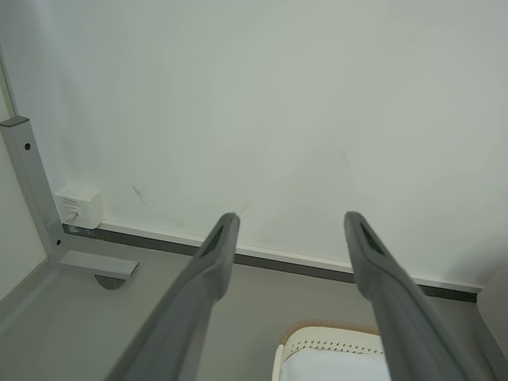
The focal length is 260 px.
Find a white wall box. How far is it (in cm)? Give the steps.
Location: (80, 206)
Edges: (77, 226), (81, 185)
Size in the image = √((81 - 77)² + (226 - 185)²) = 41 px
Real size ≈ 10.3 cm
Depth = focal length × real size / size in the image = 260 × 10.3 / 41 = 65.3 cm
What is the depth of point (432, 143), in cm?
54.5
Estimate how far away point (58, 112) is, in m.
0.548
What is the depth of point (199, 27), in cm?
45.9
